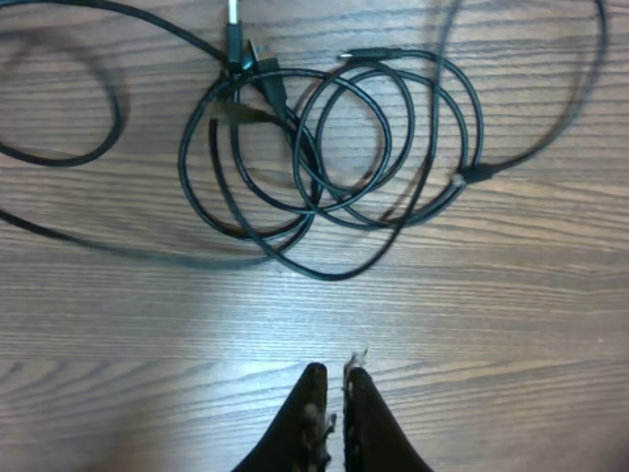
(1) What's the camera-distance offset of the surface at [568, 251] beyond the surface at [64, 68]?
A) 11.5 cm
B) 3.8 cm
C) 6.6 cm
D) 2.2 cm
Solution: C)
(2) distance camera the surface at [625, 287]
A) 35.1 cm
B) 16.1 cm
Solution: A)
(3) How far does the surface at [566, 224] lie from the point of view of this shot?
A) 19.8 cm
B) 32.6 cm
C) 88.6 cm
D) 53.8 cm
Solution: B)
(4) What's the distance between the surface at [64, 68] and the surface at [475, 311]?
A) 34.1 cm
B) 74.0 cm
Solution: A)
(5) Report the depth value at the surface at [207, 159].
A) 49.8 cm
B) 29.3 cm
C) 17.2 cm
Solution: B)
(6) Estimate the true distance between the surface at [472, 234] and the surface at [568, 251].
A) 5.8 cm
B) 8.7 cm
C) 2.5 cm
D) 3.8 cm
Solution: B)
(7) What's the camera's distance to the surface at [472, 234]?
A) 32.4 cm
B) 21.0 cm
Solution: A)
